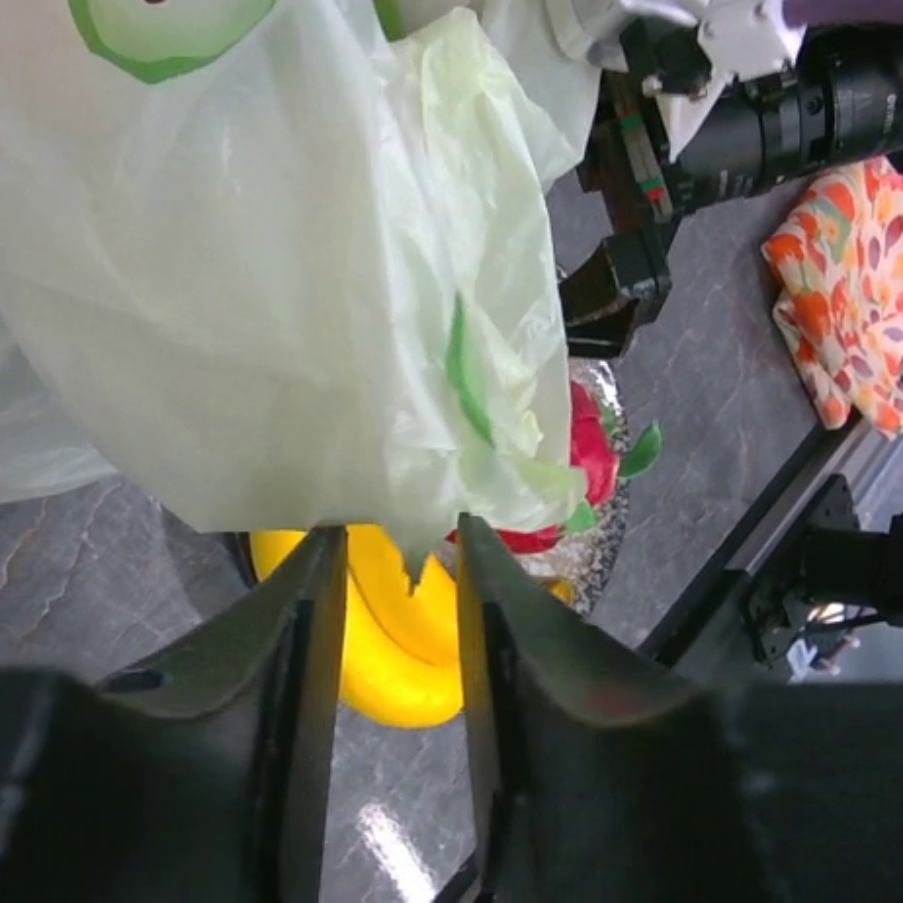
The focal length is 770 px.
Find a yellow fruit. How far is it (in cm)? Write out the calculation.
Location: (421, 620)
Edges: (375, 615), (442, 567)
Size in pixels = sqrt((442 - 375)**2 + (615 - 567)**2) = 82 px
Physical size ~ 3.5 cm
Distance from the camera = focal length * physical size / size in pixels = 770 * 3.5 / 82 = 32.9 cm
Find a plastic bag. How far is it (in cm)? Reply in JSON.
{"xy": [251, 223], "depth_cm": 12.2}
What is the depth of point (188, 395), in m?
0.128
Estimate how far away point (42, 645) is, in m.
0.304
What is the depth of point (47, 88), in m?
0.116
